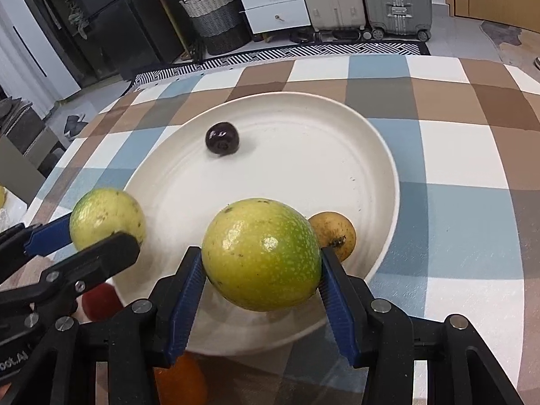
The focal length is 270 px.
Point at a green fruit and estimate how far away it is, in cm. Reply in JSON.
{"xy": [260, 249], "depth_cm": 9.4}
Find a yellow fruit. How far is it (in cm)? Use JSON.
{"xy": [335, 231], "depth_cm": 13.1}
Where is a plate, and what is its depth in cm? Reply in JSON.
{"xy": [308, 153], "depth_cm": 19.5}
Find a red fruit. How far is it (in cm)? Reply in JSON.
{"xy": [99, 302], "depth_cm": 14.5}
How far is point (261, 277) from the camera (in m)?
0.093
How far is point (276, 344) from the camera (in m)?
0.102
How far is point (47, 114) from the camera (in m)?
2.539
